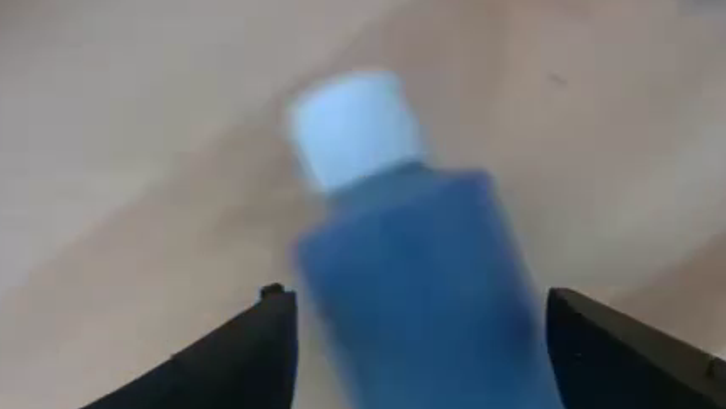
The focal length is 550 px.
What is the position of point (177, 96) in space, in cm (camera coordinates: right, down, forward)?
(-5.1, -3.0, 15.4)

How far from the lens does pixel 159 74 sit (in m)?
0.155

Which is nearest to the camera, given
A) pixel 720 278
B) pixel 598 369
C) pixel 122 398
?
pixel 122 398

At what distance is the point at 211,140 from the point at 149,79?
24 mm

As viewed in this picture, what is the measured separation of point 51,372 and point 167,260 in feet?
0.152

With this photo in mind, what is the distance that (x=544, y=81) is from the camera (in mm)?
149

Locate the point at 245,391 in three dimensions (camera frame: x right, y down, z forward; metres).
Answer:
(-0.015, 0.025, 0.072)

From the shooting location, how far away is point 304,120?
0.118m

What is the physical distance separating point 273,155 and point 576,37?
0.295 feet

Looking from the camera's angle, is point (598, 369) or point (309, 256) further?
point (309, 256)

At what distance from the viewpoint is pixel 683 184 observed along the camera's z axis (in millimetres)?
147

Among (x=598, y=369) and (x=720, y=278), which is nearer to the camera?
(x=598, y=369)

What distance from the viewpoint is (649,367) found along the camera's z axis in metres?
0.071

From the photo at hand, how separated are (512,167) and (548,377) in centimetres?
6.2

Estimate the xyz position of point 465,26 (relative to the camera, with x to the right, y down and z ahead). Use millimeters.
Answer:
(29, -49, 151)

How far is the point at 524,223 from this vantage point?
149 millimetres

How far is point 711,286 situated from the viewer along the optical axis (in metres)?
0.147

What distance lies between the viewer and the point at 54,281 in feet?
0.510

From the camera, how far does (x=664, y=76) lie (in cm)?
14.8

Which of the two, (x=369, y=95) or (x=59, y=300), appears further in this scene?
(x=59, y=300)

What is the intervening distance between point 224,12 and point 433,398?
116mm

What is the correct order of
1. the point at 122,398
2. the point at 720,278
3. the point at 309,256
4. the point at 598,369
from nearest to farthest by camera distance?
the point at 122,398
the point at 598,369
the point at 309,256
the point at 720,278

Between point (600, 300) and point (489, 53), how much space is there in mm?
75
